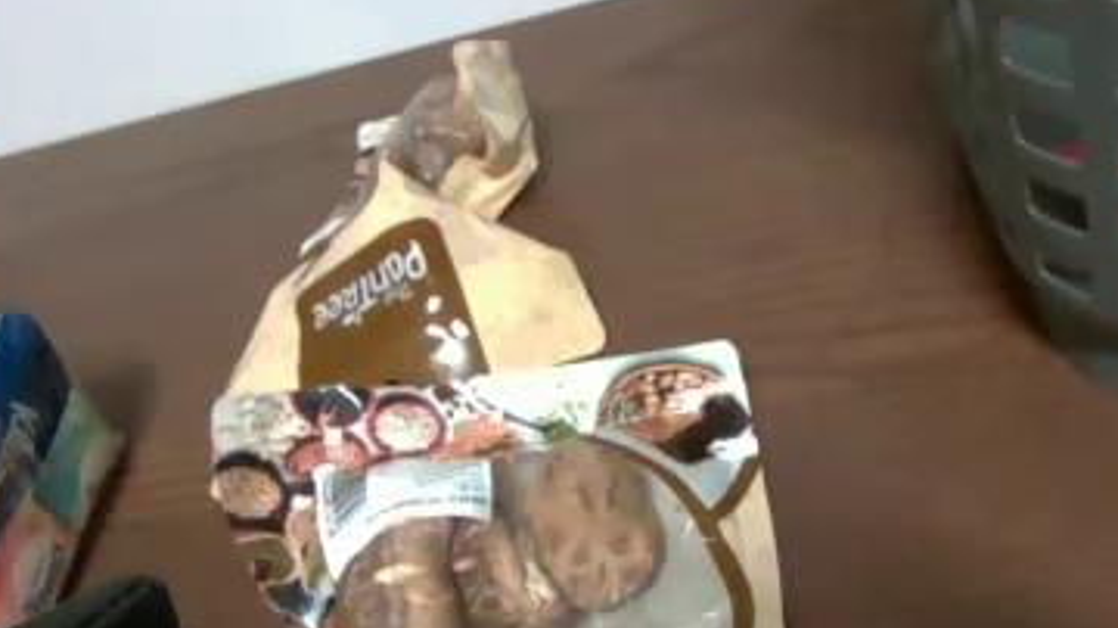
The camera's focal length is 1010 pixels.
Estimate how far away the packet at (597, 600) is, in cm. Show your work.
Actual span ≈ 12.8 cm
Edge pixels: (292, 626), (778, 586)
Span in the image = √((778 − 292)² + (626 − 586)²) = 488 px
Depth = focal length × actual span / span in the image = 1010 × 12.8 / 488 = 26.5 cm
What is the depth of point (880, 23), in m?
0.508
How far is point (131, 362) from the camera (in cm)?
44.5
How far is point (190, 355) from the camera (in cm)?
43.5
